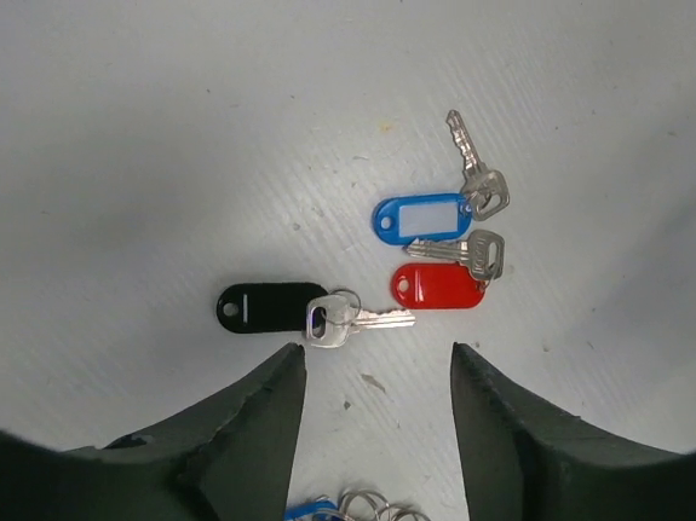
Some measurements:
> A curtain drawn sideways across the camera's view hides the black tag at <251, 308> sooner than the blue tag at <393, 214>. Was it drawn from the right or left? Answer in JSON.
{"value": "left"}
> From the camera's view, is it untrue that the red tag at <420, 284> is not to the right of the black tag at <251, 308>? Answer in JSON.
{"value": "yes"}
